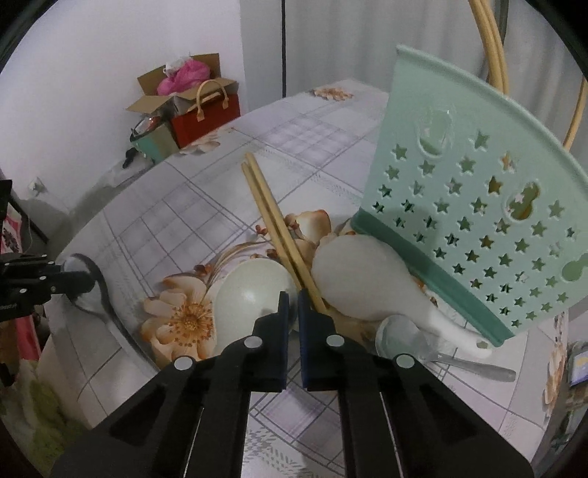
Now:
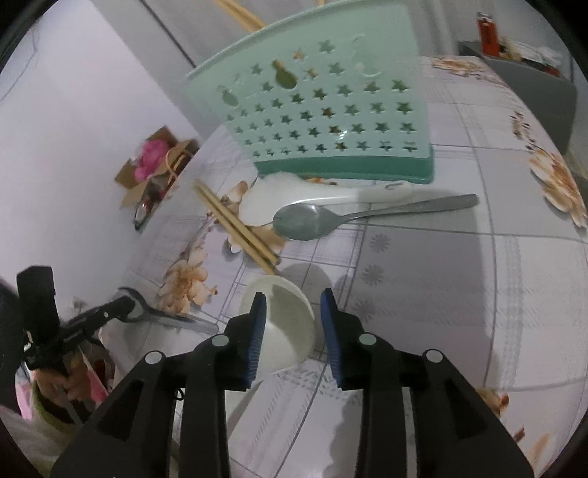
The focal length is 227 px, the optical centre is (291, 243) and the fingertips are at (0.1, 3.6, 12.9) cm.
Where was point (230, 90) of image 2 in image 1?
[449, 135]
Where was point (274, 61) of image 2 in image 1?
[537, 185]
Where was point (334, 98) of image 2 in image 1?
[524, 259]
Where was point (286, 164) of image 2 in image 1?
[401, 244]
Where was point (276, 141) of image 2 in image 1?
[423, 224]
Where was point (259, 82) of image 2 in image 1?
[493, 174]
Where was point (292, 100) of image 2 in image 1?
[495, 222]
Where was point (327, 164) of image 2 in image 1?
[445, 281]
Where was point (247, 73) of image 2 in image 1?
[494, 151]
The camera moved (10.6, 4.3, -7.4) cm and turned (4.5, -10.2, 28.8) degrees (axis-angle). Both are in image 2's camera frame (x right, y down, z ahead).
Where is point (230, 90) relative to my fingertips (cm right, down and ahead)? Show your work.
Match in image 1: (449, 135)
Lens distortion: too large to triangulate
Depth ≈ 14.9 cm
Right of the camera ≈ -5.0 cm
Down from the camera ≈ -12.5 cm
Offset = (right, down, depth) - fingertips = (-5.0, -12.5, 14.9) - (0.1, 3.6, 12.9) = (-5.1, -16.1, 2.0) cm
Between the fingers? no
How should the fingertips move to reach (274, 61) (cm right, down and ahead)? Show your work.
Match in image 1: (537, 185)
Lens distortion: too large to triangulate
Depth ≈ 11.5 cm
Right of the camera ≈ -1.2 cm
Down from the camera ≈ -12.2 cm
Offset = (right, down, depth) - fingertips = (-1.2, -12.2, 11.5) - (0.1, 3.6, 12.9) = (-1.3, -15.8, -1.4) cm
Between the fingers? no
